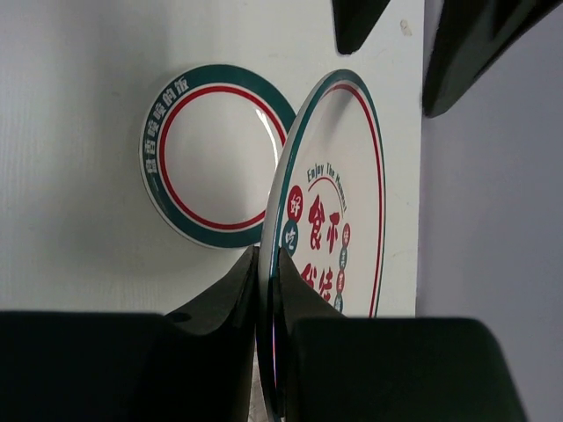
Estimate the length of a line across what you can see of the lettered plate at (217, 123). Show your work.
True span: about 18.9 cm
Opposite edges: (185, 237), (234, 66)
Apparent span = sqrt((234 - 185)^2 + (237 - 66)^2) = 178 px
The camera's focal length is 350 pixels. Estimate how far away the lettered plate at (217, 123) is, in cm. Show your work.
Distance from the camera = focal length * true span / apparent span = 350 * 18.9 / 178 = 37.2 cm
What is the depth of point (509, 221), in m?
0.51
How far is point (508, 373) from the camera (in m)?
0.03
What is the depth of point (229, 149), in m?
0.38
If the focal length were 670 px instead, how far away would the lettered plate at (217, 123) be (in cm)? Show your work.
Distance from the camera = focal length * true span / apparent span = 670 * 18.9 / 178 = 71.1 cm
